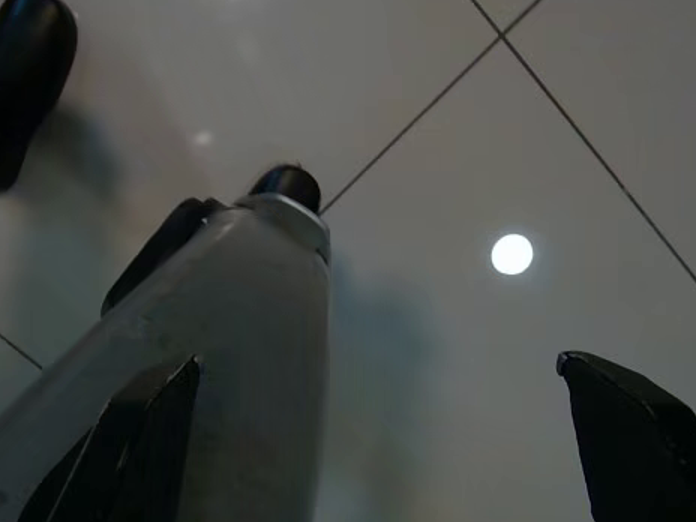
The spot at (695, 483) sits 0.075 m from the camera.
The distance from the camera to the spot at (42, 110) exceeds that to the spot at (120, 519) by 0.485 m.
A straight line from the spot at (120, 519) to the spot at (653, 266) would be 0.661 m long.
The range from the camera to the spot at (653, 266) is 0.637 m.
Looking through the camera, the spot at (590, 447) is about 0.104 m away.
